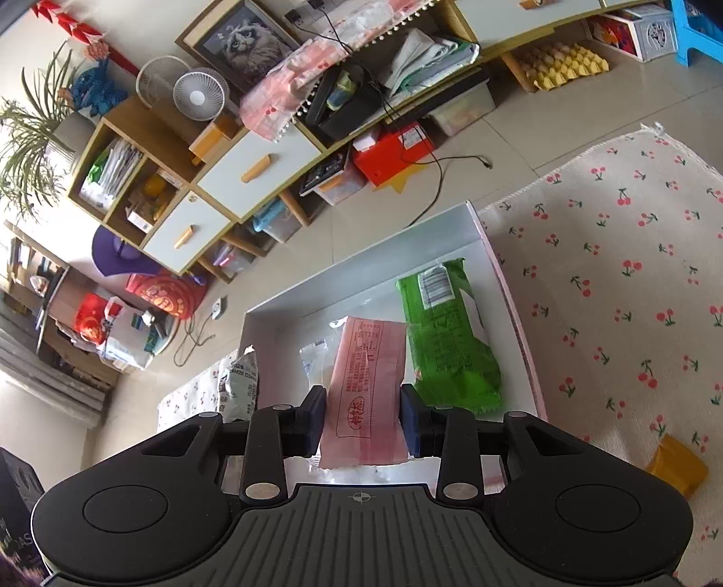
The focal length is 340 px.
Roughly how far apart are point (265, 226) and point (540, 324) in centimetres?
104.9

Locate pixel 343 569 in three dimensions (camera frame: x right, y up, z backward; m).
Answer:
(-0.003, -0.038, -0.039)

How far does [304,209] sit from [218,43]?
671mm

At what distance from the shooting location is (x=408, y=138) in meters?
0.865

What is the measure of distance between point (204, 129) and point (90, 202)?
516mm

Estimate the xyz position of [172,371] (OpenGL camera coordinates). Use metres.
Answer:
(-0.856, -0.270, -1.328)

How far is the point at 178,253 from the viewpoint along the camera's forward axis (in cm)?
110.1

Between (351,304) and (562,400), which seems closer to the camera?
(562,400)

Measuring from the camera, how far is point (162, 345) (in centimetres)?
149.4

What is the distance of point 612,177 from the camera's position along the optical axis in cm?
20.7

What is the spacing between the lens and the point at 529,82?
2.436 feet

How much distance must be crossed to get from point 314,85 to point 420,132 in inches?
12.88

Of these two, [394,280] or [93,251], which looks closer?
[394,280]

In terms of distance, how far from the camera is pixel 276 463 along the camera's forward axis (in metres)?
0.067

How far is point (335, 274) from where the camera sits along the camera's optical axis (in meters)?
0.299

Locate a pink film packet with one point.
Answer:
(366, 384)

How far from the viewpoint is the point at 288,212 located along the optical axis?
1092mm

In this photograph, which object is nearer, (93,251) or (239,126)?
(239,126)
